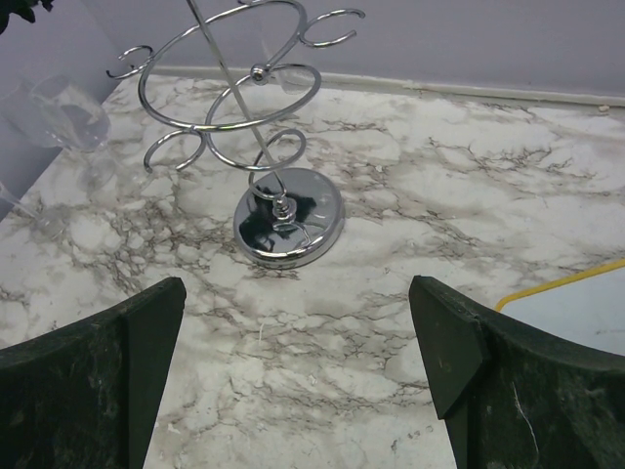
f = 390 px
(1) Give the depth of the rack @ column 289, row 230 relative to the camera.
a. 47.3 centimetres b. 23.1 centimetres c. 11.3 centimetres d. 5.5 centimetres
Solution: a
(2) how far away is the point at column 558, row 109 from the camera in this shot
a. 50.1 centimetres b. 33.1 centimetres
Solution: a
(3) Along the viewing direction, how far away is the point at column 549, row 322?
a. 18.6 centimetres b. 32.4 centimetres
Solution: b
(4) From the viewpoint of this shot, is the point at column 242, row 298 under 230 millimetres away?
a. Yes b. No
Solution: b
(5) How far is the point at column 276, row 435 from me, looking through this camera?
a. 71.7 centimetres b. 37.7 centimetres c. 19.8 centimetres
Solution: b
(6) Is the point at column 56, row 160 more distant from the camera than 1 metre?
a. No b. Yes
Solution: a
